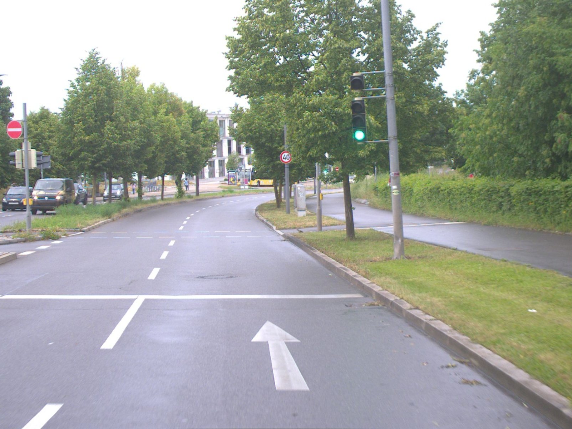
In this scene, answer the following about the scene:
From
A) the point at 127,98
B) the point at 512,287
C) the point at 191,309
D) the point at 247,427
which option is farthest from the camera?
the point at 127,98

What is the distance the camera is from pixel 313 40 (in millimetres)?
29743

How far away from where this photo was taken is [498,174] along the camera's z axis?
39.3m

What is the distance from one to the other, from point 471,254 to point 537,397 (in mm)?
12892

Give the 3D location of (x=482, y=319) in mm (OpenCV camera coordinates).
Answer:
(1996, 1061, 12517)

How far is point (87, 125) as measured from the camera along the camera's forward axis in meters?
59.4

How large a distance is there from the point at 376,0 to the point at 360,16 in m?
1.10

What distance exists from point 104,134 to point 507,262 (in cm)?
4230

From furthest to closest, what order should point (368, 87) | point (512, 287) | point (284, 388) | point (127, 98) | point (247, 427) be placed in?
1. point (127, 98)
2. point (368, 87)
3. point (512, 287)
4. point (284, 388)
5. point (247, 427)

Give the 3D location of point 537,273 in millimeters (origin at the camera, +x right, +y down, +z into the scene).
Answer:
(3444, 801, 16832)

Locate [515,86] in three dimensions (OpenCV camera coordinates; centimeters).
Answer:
(718, -398, 3849)

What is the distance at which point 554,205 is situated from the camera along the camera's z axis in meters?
32.1

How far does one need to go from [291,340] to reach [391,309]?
10.5 feet

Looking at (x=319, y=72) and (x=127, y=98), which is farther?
(x=127, y=98)

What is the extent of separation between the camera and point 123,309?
14551 millimetres

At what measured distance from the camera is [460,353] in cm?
1088

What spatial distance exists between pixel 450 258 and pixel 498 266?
9.43ft

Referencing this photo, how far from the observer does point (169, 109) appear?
7441 cm

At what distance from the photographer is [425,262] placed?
20999mm

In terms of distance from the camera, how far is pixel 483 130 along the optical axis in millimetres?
39404

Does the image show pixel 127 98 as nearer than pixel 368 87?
No

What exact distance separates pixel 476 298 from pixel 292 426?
7.30m

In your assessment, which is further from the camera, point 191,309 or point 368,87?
point 368,87
